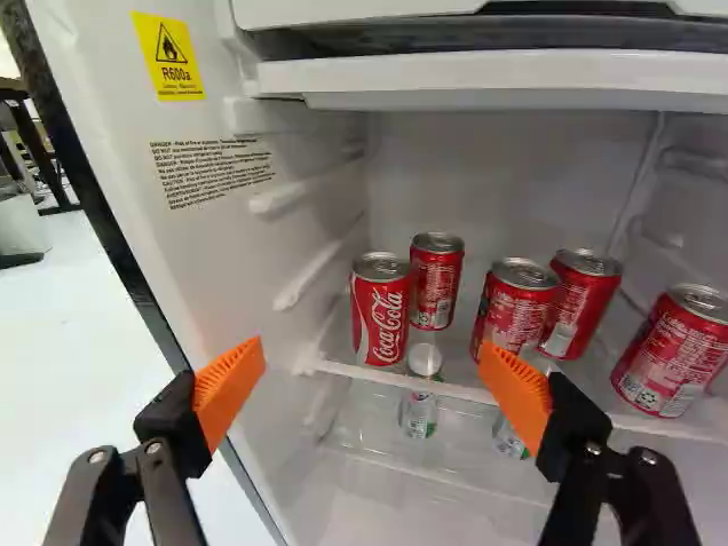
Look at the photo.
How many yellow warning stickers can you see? One
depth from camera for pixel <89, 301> approximately 106.0 cm
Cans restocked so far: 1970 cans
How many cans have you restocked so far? 1970 cans
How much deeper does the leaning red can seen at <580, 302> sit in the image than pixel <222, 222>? approximately 6.1 cm
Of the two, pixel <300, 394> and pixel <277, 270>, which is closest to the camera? pixel <277, 270>
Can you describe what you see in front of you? My open gripper with orange fingertips is in front of an open white fridge holding red Coca-Cola cans on a shelf, with clear bottles below them.
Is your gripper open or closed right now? Open
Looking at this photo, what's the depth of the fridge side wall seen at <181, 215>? approximately 14.7 cm
